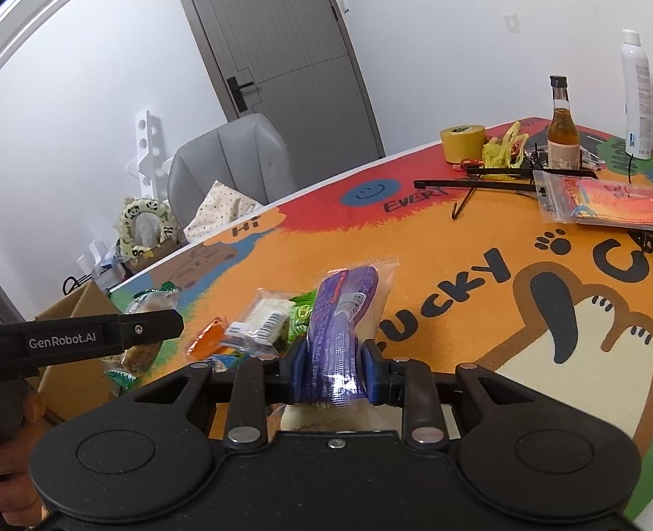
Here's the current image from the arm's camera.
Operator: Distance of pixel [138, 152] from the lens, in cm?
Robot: Approx. 159 centimetres
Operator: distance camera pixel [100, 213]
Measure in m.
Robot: Approx. 1.75 metres
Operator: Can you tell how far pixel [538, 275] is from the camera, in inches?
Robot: Approx. 9 inches
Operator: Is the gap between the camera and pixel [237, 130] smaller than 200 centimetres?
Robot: Yes
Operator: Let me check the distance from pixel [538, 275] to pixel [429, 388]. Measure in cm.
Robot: Approx. 23 centimetres
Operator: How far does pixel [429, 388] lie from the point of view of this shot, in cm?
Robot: Approx. 8 centimetres
